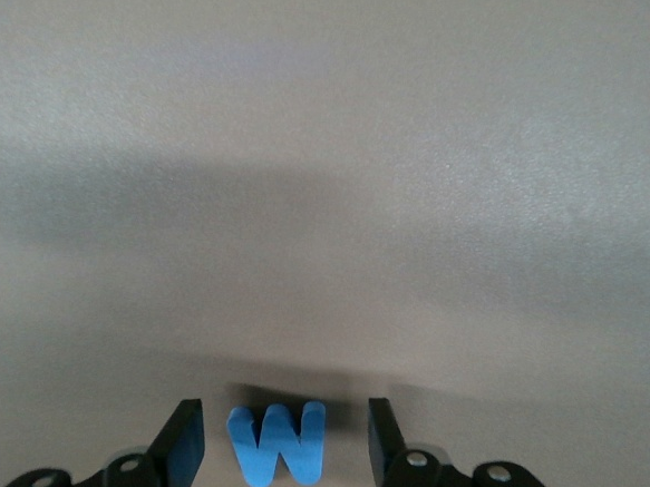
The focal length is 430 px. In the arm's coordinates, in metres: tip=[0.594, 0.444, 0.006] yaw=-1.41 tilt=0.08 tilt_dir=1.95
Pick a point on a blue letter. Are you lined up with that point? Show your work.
Blue letter: pixel (300, 448)
Going straight down, the gripper lands at: (285, 412)
Offset right in the picture: about 0.005 m
Offset up in the picture: about -0.013 m
Picture right, in the arm's axes = (cos(yaw), sin(yaw)) = (cos(-1.41), sin(-1.41)) = (0.160, -0.987)
Picture up, in the arm's axes = (-sin(yaw), cos(yaw)) = (0.987, 0.160)
Move = offset right * picture right + offset up * picture up = 0.005 * (0.160, -0.987) + (-0.013) * (0.987, 0.160) = (-0.012, -0.007) m
Target = tip + move = (0.594, 0.444) + (-0.012, -0.007) = (0.582, 0.437) m
Distance to move = sqrt((-0.012)^2 + (-0.007)^2) = 0.014 m
Lined up (within 0.02 m)? 0.014 < 0.02, so yes
